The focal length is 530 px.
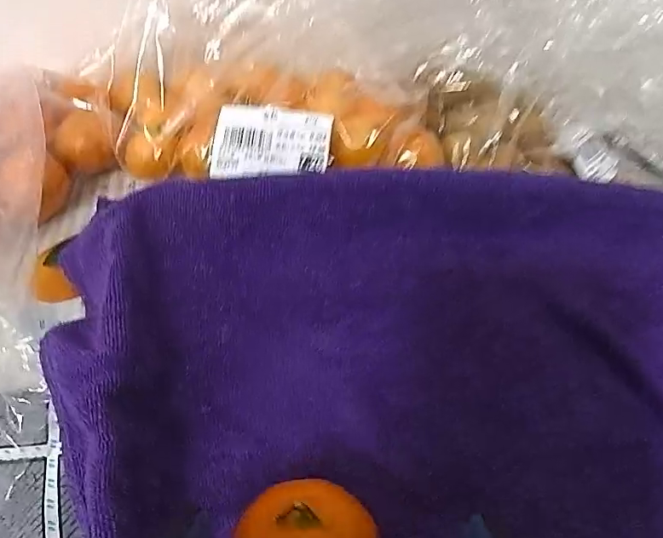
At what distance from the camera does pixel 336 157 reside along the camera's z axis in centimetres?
25.3

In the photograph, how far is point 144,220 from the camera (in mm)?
202

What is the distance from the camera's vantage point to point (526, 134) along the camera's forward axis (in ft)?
0.861

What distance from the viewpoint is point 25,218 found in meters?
0.199

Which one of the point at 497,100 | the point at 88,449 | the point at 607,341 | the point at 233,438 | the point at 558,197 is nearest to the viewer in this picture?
the point at 88,449

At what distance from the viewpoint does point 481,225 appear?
23.7 cm

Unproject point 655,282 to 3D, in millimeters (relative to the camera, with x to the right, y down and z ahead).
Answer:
(173, -1, 245)

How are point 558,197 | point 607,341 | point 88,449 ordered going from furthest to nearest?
point 558,197 > point 607,341 > point 88,449

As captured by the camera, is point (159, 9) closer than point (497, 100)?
Yes

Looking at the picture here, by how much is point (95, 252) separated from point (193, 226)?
0.041 meters

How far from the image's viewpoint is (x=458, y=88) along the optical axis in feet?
0.934

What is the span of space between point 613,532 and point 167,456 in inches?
6.59

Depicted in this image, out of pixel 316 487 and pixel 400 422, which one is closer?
pixel 316 487

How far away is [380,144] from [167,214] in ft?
0.363

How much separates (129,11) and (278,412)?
0.224 metres

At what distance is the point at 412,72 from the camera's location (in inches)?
11.26

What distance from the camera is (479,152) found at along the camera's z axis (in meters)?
0.268

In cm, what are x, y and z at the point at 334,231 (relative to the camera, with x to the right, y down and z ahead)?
(0.1, -1.6, 22.3)

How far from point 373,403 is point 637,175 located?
0.695 feet

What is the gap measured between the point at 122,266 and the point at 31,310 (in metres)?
0.044

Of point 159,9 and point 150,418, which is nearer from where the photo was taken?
point 150,418

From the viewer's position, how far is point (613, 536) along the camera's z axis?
0.159 m

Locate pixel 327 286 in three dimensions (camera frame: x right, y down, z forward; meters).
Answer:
(-0.002, 0.007, 0.219)
